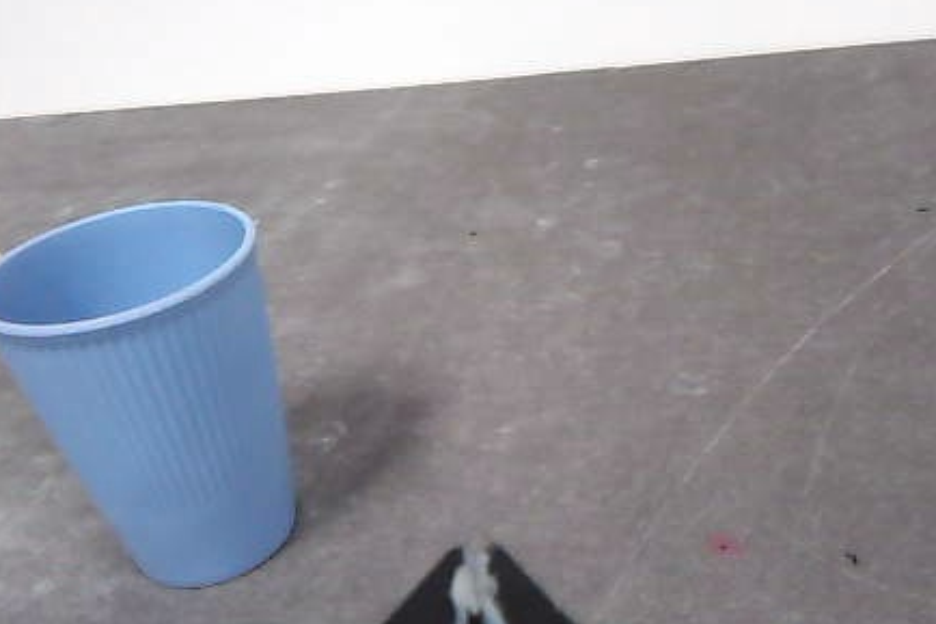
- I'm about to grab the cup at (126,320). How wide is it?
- 7.0 cm
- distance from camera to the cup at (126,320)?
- 25.2 cm
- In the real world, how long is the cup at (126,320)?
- 11.9 cm
